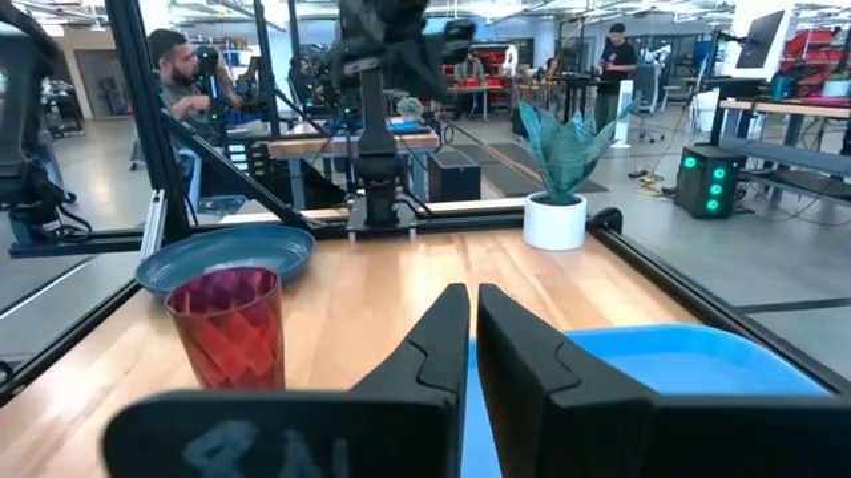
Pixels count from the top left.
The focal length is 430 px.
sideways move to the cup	14.5 centimeters left
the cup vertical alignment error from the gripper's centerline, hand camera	13.3 centimeters down
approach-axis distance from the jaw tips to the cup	17.9 centimeters
